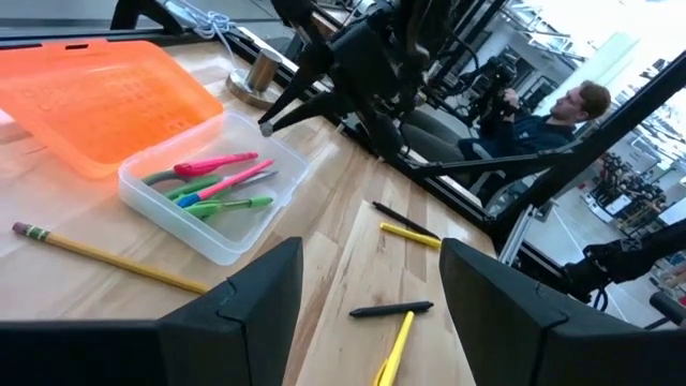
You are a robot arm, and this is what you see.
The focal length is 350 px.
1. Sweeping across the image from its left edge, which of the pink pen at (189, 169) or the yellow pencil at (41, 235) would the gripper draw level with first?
the yellow pencil
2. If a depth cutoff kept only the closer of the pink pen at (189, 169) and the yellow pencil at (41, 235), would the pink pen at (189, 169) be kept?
no
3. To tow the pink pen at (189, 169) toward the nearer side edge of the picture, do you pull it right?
no
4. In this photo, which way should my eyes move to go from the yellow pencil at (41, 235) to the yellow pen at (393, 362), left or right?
right
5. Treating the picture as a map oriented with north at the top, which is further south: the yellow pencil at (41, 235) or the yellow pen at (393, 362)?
the yellow pen
